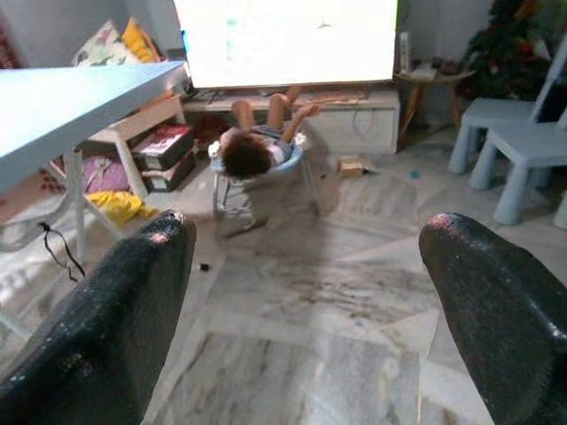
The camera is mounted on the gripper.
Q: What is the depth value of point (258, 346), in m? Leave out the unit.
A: 1.048
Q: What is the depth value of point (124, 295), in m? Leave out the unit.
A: 0.064
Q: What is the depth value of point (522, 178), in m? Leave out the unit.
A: 1.265
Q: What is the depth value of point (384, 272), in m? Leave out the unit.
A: 1.230
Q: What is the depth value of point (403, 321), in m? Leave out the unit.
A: 1.059
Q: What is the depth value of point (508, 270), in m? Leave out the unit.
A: 0.069
